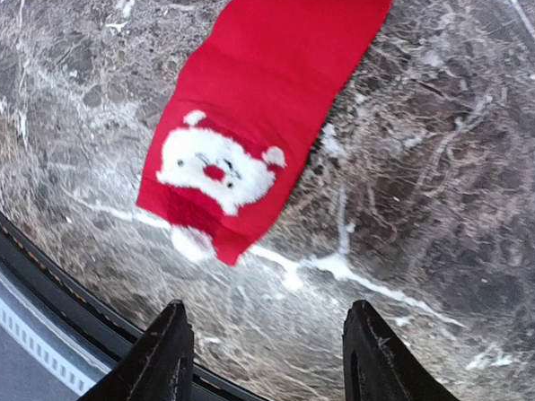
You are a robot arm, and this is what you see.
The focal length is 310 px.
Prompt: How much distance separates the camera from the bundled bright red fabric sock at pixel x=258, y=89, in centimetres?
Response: 14.7

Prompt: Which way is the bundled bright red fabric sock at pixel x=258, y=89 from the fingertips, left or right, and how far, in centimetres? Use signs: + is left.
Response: 0.7

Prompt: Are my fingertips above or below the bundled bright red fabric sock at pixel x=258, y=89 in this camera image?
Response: below

